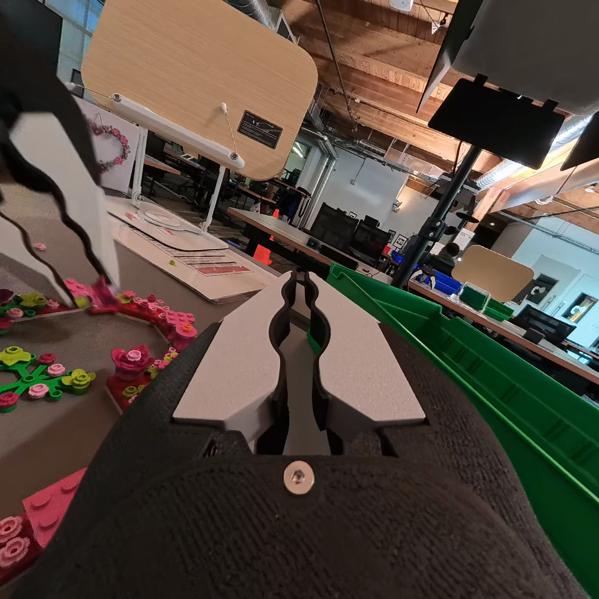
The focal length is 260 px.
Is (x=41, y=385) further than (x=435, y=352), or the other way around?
(x=435, y=352)

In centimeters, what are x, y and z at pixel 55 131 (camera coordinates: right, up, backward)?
(-13.7, 9.4, -14.7)

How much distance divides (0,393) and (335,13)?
558.8 cm

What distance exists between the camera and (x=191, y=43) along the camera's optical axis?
42.2cm

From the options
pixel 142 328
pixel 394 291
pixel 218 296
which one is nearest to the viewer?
pixel 142 328

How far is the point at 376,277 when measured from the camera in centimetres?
176.8

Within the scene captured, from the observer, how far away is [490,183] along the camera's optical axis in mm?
4877

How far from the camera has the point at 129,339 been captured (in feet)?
0.685

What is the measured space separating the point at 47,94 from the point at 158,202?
381.8 cm

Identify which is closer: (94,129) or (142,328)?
(142,328)

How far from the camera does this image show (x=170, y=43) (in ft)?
1.371

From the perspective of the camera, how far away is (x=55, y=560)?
0.145 ft

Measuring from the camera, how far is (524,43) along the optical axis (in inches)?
11.85

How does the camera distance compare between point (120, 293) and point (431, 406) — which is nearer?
point (431, 406)

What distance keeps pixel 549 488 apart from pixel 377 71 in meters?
6.074

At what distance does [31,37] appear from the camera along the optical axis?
3.723m

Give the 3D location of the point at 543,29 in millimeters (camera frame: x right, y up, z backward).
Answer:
(265, 292, -277)

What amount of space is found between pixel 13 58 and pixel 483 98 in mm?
518

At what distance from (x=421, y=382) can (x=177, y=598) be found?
0.217 feet

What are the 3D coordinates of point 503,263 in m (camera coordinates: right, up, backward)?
(1.116, 0.195, -1.408)

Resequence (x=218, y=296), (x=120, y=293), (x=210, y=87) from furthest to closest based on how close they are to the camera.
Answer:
(x=210, y=87), (x=218, y=296), (x=120, y=293)

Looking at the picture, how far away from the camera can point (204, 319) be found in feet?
0.921

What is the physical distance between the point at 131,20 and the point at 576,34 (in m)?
0.593
